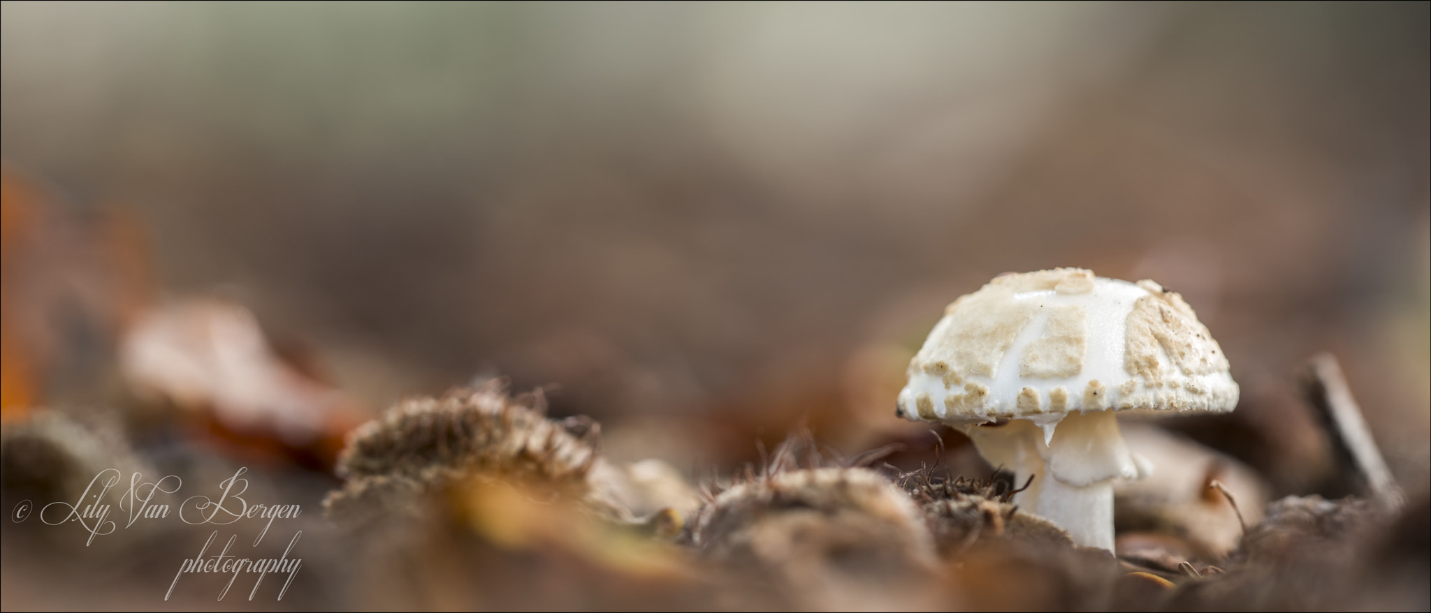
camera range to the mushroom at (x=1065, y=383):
103 mm
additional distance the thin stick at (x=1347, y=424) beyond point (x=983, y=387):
33 mm
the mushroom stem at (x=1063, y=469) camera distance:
119 mm
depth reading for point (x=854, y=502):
82 mm
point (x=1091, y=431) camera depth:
119 mm
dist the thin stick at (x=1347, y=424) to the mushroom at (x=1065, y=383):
63 mm
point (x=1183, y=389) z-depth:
107 mm
